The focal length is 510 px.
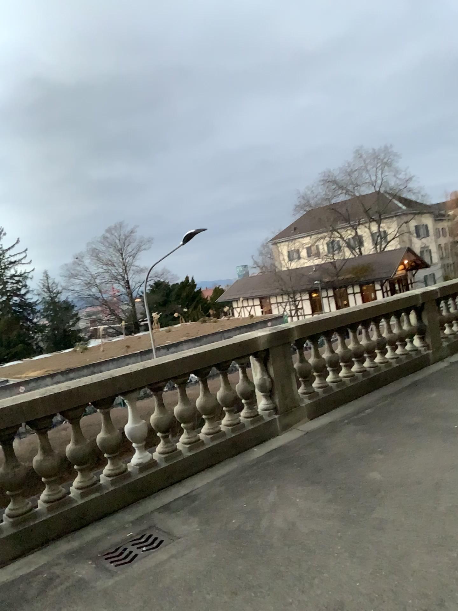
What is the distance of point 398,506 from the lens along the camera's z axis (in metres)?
3.21

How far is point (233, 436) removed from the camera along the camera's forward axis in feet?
16.2

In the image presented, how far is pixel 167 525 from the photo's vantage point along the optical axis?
3639 millimetres

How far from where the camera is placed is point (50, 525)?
12.1 feet

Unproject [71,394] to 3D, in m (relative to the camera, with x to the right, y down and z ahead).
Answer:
(-1.21, 0.73, 3.90)

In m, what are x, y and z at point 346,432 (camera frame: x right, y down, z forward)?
(1.14, 1.29, 4.89)

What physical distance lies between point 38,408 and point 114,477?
0.89 meters

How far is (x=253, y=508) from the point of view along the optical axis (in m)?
3.63

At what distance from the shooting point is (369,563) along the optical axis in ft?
8.69

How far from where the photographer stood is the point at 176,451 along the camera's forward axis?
4.54 m

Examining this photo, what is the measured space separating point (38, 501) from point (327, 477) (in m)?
2.17

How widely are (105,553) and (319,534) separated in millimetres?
1436

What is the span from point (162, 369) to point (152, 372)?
100 mm

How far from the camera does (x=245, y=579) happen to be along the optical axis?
273cm

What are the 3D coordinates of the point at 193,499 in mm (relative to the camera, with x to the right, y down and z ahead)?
(-276, 1592, 4023)

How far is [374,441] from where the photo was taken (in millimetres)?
4469
